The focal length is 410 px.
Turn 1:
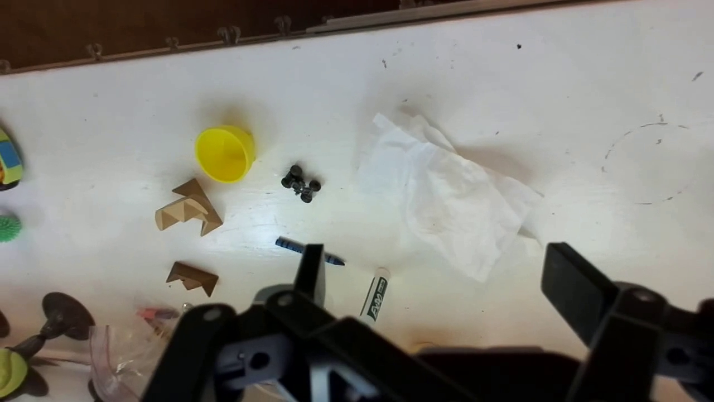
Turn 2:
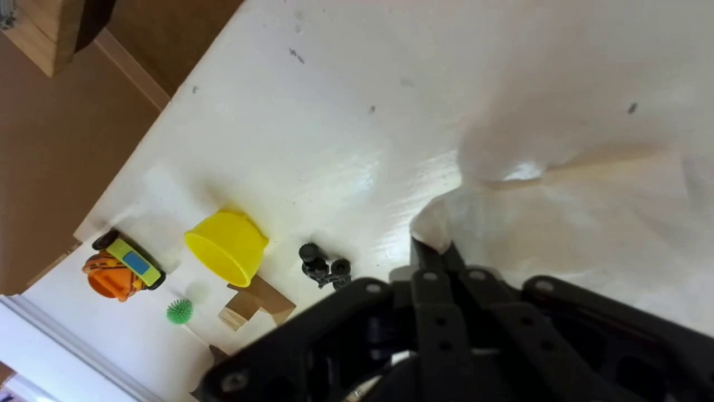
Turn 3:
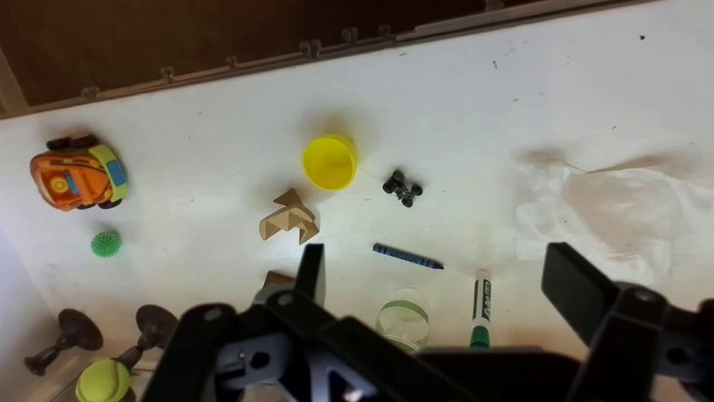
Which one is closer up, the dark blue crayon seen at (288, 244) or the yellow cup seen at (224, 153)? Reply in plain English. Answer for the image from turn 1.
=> The dark blue crayon seen at (288, 244) and the yellow cup seen at (224, 153) differ in depth, and the closer of them is the yellow cup.
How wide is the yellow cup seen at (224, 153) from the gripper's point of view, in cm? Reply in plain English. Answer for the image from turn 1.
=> For the yellow cup seen at (224, 153), the width is 6.2 cm.
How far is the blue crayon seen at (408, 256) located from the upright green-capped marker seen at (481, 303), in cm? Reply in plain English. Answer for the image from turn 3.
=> Straight-line distance, the blue crayon seen at (408, 256) to the upright green-capped marker seen at (481, 303): 10.6 cm.
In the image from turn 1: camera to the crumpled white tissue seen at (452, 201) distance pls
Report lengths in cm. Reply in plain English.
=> The depth at the crumpled white tissue seen at (452, 201) is 42.1 cm.
